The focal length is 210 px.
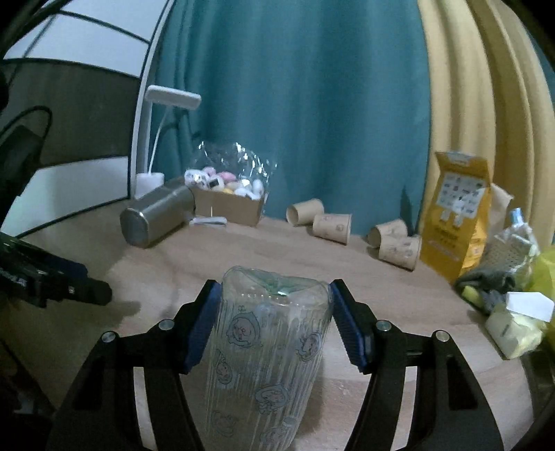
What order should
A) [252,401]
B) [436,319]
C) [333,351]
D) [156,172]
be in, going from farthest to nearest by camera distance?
1. [156,172]
2. [436,319]
3. [333,351]
4. [252,401]

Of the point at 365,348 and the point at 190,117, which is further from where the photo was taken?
the point at 190,117

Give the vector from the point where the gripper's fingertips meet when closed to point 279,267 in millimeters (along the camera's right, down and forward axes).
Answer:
(8, 26, 206)

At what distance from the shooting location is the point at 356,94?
434mm

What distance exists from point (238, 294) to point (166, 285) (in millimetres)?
187

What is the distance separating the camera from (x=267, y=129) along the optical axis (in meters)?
0.532

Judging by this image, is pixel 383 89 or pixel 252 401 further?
pixel 383 89

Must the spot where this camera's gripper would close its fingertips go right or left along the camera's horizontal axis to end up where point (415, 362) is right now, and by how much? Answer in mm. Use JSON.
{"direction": "right", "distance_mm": 55}

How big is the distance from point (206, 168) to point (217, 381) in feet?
1.616

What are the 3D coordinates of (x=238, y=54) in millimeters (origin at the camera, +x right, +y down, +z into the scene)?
(-100, -485, 446)

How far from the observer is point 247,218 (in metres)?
0.485

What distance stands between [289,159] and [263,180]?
94 millimetres

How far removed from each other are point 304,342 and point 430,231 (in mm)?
464

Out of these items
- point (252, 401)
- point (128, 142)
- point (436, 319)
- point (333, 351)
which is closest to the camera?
point (252, 401)

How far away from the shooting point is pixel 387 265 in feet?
1.262

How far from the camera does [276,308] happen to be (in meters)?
0.093

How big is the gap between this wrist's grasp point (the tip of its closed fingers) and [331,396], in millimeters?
112

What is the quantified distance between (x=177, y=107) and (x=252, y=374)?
63.8cm

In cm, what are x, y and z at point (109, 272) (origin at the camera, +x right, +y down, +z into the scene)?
(-22.6, 6.1, 22.5)

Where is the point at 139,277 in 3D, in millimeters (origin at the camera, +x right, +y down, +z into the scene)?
(-177, 66, 237)

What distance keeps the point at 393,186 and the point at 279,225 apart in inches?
12.73

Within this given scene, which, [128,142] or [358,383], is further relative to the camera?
[128,142]

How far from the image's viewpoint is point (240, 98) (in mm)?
498

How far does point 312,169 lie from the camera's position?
55.6 cm

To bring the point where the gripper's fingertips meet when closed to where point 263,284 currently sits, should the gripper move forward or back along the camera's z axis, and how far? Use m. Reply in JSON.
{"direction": "back", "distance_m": 0.026}

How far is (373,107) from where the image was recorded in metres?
0.435

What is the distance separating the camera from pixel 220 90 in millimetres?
499
